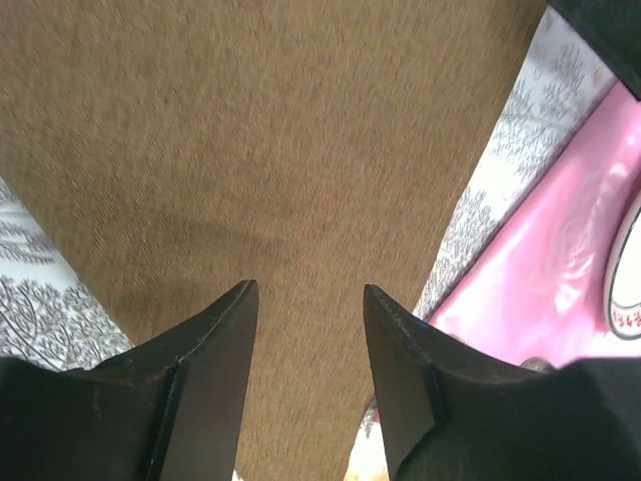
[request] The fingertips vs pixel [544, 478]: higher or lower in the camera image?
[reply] In the camera image, the fingertips appear higher than pixel [544, 478].
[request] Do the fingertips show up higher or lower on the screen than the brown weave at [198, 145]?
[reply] The fingertips are lower in the frame.
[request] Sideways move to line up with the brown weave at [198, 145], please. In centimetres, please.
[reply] It's 4.4 centimetres left.
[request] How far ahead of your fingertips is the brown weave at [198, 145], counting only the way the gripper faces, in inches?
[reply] Around 1.8 inches forward.
